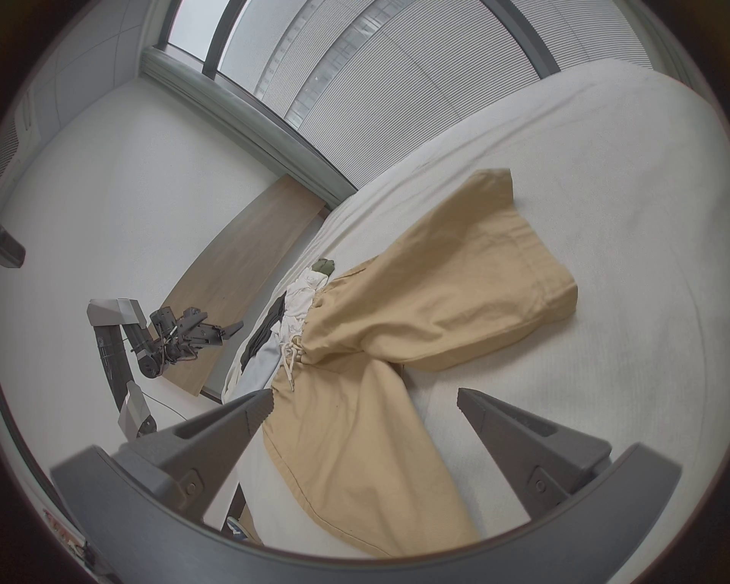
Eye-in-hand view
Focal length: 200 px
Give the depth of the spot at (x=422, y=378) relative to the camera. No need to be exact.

17 cm

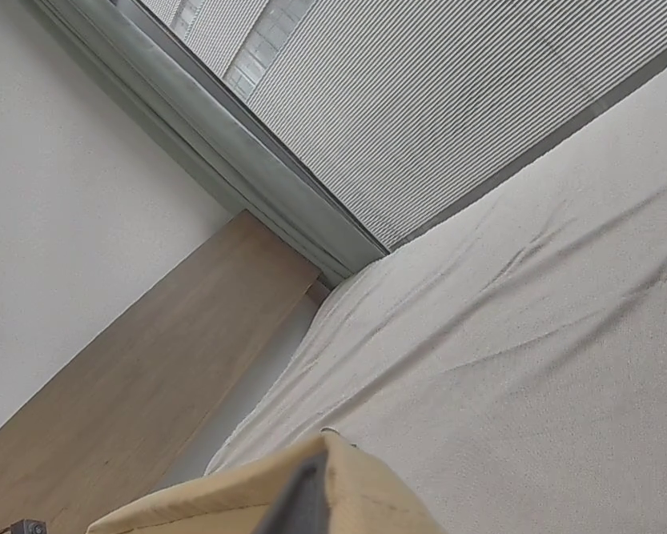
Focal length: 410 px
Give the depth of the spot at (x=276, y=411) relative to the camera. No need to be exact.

102 cm

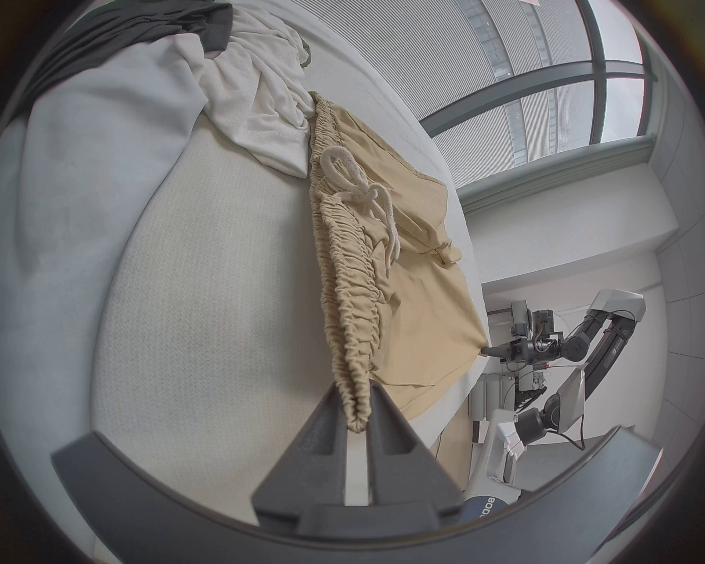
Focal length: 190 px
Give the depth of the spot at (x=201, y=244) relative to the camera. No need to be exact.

9 cm

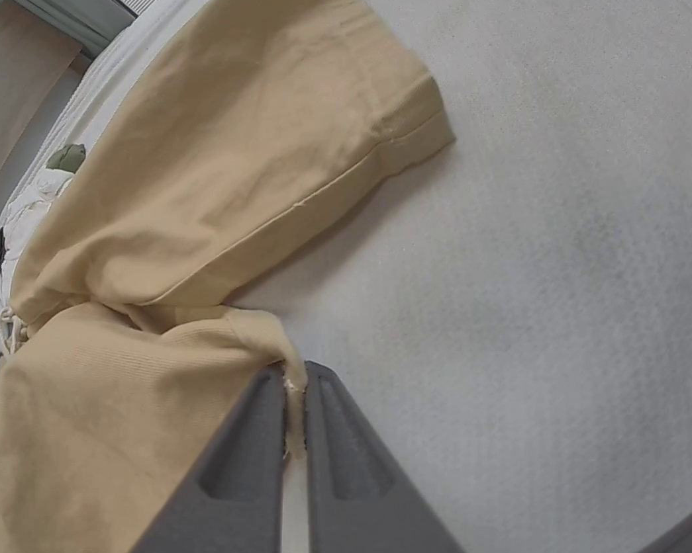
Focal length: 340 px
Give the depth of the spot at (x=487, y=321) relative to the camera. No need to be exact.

9 cm

